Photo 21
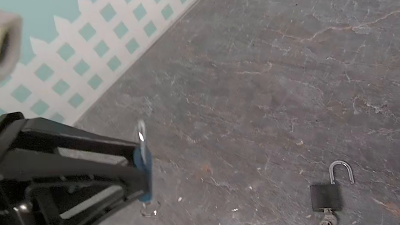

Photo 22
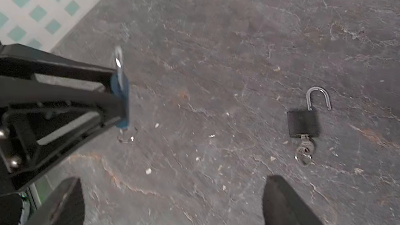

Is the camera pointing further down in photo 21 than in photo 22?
no
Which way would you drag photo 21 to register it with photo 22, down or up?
up
